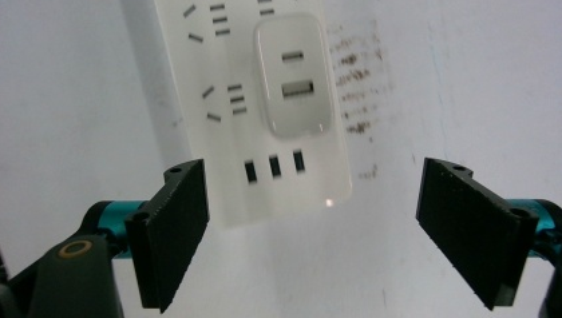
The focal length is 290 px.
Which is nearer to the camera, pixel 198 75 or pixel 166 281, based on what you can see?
pixel 166 281

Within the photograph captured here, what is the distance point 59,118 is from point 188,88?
0.086m

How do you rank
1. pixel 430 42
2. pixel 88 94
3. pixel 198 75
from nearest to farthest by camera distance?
pixel 198 75 < pixel 88 94 < pixel 430 42

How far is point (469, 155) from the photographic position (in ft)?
0.681

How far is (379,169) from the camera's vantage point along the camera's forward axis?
7.86 inches

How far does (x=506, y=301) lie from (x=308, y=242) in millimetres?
136

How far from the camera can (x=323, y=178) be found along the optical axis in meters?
0.165

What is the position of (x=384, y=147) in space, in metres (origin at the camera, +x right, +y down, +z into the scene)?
(0.071, -0.008, 0.199)

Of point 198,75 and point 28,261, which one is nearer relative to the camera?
point 198,75

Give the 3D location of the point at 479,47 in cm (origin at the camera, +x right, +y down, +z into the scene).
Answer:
(13.8, -7.8, 20.0)

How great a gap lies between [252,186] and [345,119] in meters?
0.079

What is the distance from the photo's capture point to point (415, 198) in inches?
8.09

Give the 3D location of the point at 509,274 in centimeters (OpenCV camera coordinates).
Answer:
(5.4, 2.7, 6.8)

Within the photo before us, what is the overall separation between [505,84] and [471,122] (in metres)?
0.036

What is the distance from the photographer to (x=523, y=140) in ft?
0.696

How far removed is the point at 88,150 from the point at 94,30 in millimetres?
71

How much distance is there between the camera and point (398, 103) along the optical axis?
0.645 feet

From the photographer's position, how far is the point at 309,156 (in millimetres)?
163

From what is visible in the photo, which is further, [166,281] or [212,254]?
[212,254]

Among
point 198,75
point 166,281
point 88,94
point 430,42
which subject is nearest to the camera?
point 166,281

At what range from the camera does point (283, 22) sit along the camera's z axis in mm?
154

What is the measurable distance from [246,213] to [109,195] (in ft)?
0.296

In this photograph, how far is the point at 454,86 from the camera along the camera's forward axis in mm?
201
